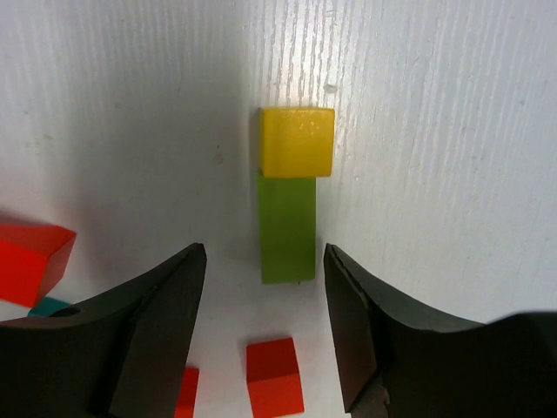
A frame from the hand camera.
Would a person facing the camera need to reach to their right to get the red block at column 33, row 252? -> yes
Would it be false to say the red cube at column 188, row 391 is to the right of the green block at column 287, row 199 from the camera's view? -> yes
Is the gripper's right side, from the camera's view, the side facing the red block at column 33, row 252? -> no
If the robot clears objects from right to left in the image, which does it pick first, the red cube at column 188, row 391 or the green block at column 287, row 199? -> the green block
